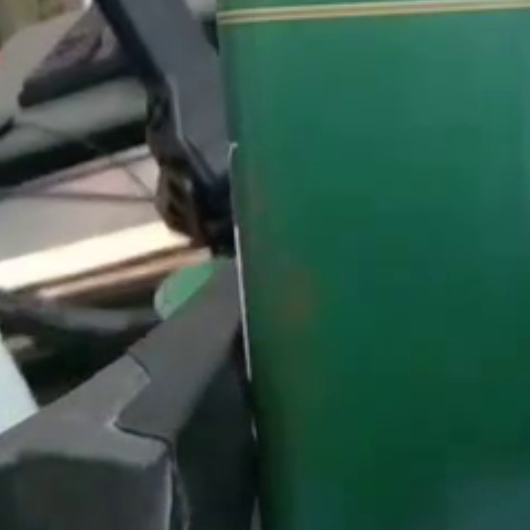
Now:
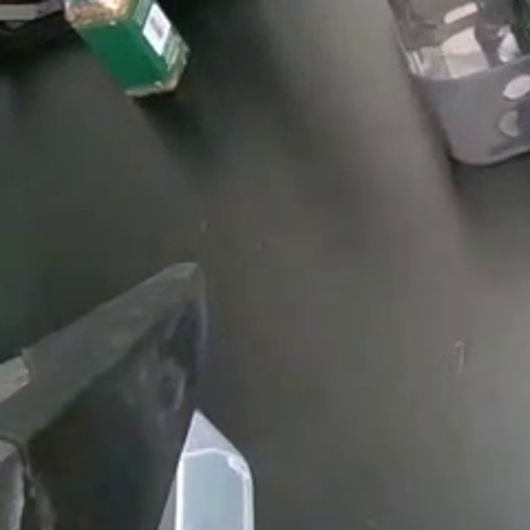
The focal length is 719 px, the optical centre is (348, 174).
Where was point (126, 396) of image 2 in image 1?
on the gripper
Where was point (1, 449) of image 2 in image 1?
on the gripper
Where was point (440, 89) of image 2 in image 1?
out of view
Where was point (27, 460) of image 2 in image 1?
on the gripper
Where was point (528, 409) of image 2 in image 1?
out of view
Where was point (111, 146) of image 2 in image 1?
hidden
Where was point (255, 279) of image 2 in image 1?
out of view
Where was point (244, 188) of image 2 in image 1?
out of view
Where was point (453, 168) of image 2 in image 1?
out of view
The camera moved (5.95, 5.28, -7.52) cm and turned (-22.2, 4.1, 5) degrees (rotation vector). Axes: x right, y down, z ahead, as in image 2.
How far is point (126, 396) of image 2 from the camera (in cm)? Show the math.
Match in image 1: it moves with the camera, so can't triangulate
Estimated depth ≈ 7.8 cm
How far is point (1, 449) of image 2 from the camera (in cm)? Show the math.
Match in image 1: it moves with the camera, so can't triangulate
Estimated depth ≈ 5.7 cm
